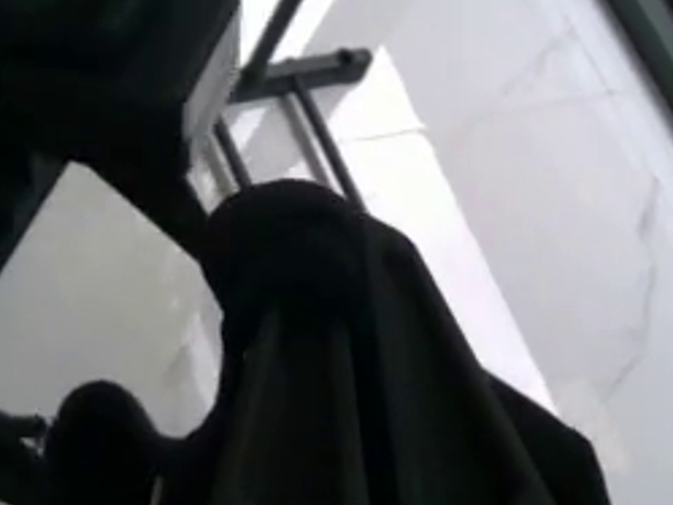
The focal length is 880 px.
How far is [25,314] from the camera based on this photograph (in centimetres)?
95.6

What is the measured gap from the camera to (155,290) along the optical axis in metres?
1.031

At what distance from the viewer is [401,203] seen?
4.253 feet

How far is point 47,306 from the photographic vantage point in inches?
38.11
